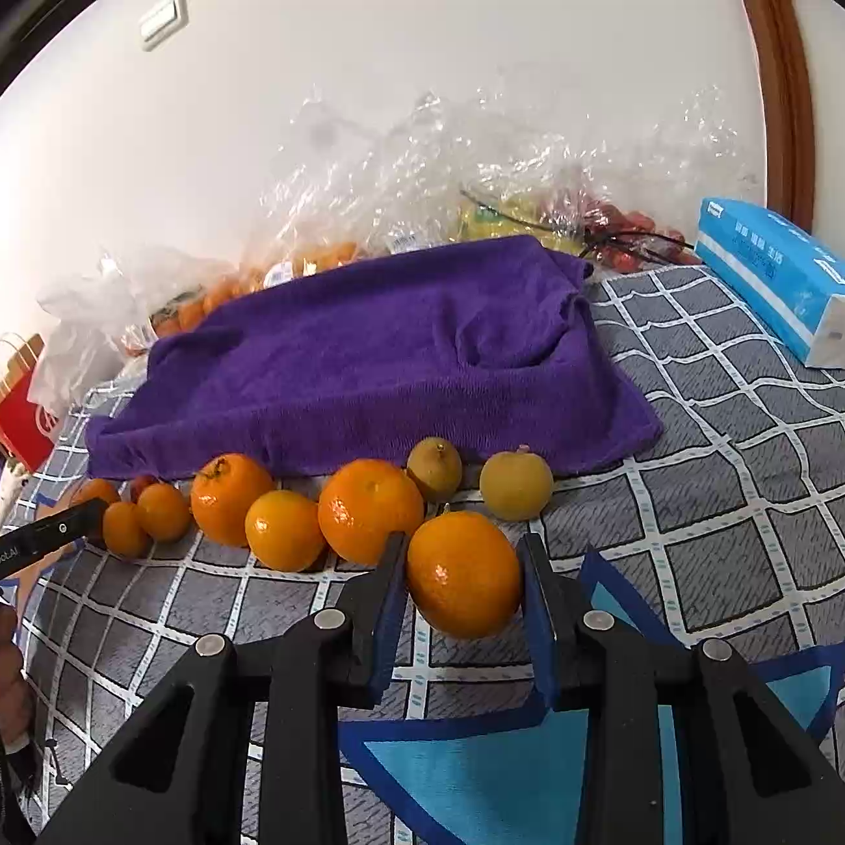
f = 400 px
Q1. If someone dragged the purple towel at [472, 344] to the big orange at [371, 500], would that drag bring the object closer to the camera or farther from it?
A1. closer

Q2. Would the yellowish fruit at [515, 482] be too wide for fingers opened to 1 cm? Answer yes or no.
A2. yes

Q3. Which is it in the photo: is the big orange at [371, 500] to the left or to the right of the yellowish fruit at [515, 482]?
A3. left

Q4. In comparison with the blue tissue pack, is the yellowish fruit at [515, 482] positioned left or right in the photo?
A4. left

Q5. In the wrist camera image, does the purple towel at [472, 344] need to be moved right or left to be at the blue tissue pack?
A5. right

